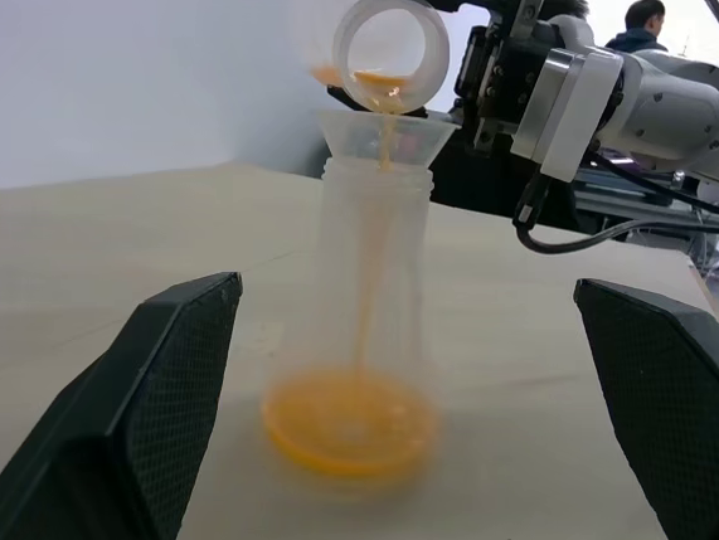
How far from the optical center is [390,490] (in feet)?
0.746

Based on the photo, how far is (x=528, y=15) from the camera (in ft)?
0.724

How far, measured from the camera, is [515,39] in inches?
8.53

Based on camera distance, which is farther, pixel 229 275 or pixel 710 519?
pixel 229 275

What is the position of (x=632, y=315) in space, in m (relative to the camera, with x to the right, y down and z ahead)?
(0.045, 0.008, 0.081)

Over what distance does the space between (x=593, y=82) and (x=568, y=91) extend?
0.036 ft

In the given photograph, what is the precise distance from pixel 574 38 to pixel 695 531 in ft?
0.738

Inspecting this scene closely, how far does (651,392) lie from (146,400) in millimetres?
71

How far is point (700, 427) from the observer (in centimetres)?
6.4

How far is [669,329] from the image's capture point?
7.1 cm

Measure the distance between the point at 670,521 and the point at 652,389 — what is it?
0.018 m

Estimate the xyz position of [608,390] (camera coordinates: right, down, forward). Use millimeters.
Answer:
(44, 21, 86)

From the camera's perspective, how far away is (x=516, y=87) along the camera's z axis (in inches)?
8.70

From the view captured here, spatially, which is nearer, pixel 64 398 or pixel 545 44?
pixel 64 398

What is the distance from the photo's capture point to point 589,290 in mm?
95

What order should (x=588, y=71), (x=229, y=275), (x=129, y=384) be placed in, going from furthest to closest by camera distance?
(x=588, y=71) → (x=229, y=275) → (x=129, y=384)

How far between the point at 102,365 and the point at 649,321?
0.261ft

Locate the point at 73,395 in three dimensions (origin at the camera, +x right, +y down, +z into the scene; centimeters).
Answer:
(-3.5, 1.6, 6.2)

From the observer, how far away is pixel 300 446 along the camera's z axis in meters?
0.235

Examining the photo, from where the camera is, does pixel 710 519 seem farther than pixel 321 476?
No

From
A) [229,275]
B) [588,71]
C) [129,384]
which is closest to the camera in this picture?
[129,384]

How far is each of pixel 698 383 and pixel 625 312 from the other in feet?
0.064

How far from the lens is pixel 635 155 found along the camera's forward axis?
0.257m
